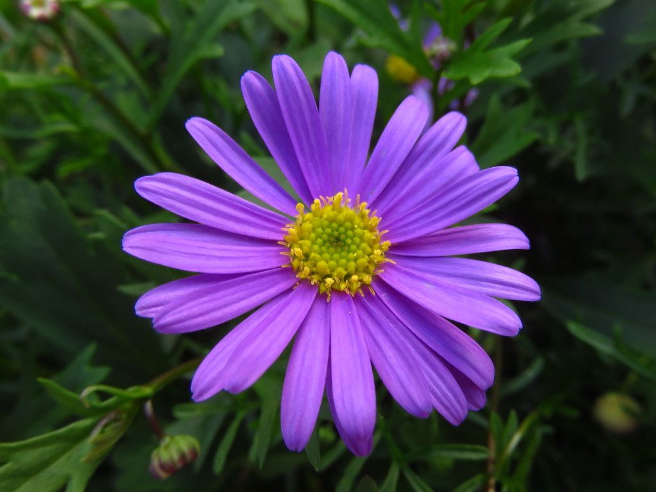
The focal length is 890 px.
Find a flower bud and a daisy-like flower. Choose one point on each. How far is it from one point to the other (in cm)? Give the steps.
Flower bud: pixel (173, 455), depth: about 8.1 cm
Daisy-like flower: pixel (336, 255), depth: about 8.4 cm
Offset across the image: about 2.3 cm
Depth offset = 8.4 - 8.1 = 0.3 cm
Straight-line distance = sqrt(offset across the image^2 + depth offset^2) = sqrt(2.3^2 + 0.3^2) = 2.3 cm
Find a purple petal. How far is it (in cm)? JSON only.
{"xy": [351, 377], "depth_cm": 7.3}
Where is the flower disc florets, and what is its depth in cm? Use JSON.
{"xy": [336, 245], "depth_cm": 8.6}
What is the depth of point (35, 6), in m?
0.098
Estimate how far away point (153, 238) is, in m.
0.073
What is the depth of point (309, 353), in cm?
7.4
